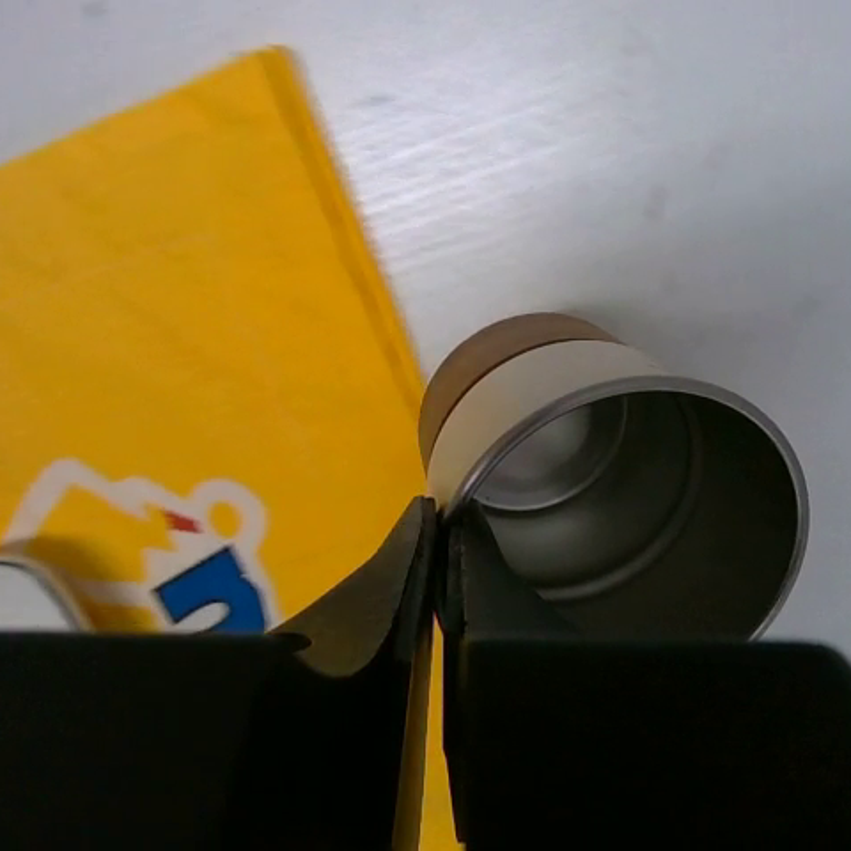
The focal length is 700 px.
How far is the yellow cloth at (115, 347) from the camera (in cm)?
25.4
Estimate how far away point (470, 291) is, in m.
0.238
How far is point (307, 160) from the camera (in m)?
0.229
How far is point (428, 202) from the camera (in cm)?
23.1
